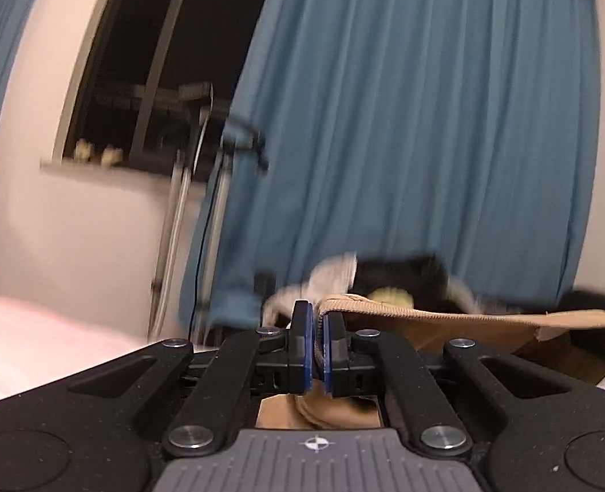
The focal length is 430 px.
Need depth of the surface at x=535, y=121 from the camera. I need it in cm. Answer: The surface at x=535, y=121 sits 165 cm from the camera.
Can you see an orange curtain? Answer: no
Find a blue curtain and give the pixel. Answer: x=408, y=124
